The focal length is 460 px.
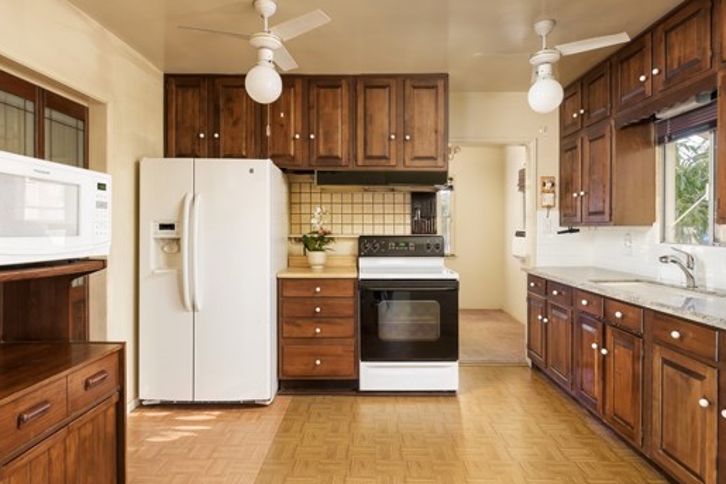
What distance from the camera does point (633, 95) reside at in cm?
293

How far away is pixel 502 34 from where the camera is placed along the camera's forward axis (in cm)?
280

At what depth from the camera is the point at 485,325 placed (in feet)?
19.5

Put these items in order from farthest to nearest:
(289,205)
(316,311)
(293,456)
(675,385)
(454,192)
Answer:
(454,192), (289,205), (316,311), (293,456), (675,385)

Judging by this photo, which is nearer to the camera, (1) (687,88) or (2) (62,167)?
(2) (62,167)

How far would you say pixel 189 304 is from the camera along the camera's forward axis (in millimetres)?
3131

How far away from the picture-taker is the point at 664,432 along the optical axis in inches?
90.4

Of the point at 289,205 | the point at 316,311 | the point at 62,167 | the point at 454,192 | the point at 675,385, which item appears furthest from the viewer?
the point at 454,192

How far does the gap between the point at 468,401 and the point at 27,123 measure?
3.22m

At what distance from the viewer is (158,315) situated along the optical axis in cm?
317

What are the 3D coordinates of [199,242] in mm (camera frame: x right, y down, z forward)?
(-1112, -3, 3113)

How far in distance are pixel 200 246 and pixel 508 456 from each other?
7.46 feet

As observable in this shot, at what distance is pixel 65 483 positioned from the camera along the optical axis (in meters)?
1.54

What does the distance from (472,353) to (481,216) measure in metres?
2.78

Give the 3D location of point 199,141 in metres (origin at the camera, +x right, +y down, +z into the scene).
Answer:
(-1.29, -0.79, 3.57)

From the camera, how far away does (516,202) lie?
20.8 ft

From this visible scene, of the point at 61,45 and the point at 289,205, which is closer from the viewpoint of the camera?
the point at 61,45

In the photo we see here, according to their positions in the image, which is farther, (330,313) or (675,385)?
(330,313)

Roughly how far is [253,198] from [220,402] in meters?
1.45

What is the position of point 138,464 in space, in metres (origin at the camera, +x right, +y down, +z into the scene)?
(-1.20, 1.19, 2.51)

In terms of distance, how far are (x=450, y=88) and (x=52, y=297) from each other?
3.33 m

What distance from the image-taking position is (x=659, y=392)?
2320 millimetres

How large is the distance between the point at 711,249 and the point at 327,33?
2.60m
